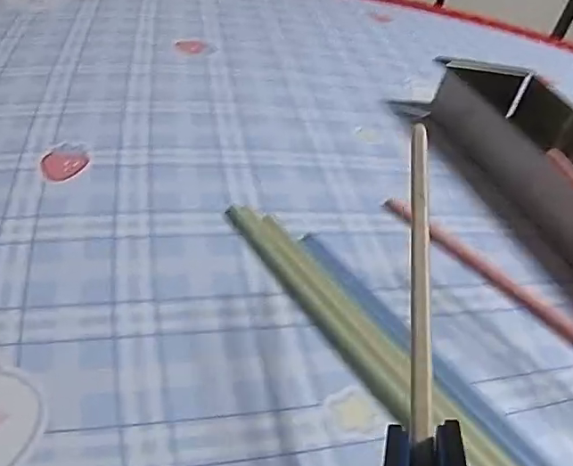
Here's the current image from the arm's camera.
Measured in 3D, the distance from the slim cream chopstick located at [418, 271] to the surface at [514, 273] is 11.5 centimetres.
The slim cream chopstick located at [418, 271] is at a depth of 15.8 centimetres.
The camera depth at the surface at [118, 36] is 36.8 centimetres.
